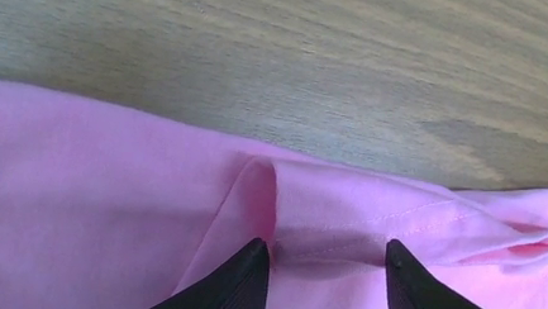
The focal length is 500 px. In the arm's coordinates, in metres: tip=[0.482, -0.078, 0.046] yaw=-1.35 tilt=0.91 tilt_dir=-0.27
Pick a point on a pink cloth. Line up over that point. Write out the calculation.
Pink cloth: at (84, 208)
Spot straight below the gripper: (298, 240)
Error right in the image: about -0.062 m
Error up in the image: about 0.015 m
Image right, in the arm's axes = (cos(yaw), sin(yaw)) = (cos(-1.35), sin(-1.35)) = (0.219, -0.976)
Image up, in the arm's axes = (-sin(yaw), cos(yaw)) = (0.976, 0.219)
Move = error right * image right + error up * image up = -0.062 * (0.219, -0.976) + 0.015 * (0.976, 0.219) = (0.001, 0.064) m
Goal = tip + move = (0.482, -0.078) + (0.001, 0.064) = (0.483, -0.014) m
Distance to move = sqrt(0.001^2 + 0.064^2) = 0.064 m
Already lined up (within 0.02 m)? 0.064 >= 0.02, so no
